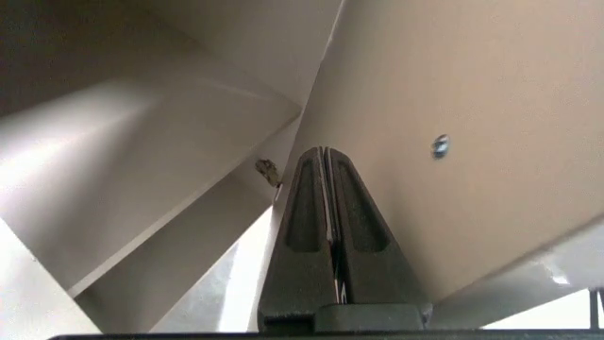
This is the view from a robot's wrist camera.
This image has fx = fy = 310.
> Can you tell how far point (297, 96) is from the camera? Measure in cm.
47.5 cm
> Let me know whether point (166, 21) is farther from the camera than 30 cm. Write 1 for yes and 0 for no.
1
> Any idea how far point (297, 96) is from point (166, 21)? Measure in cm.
25.8 cm
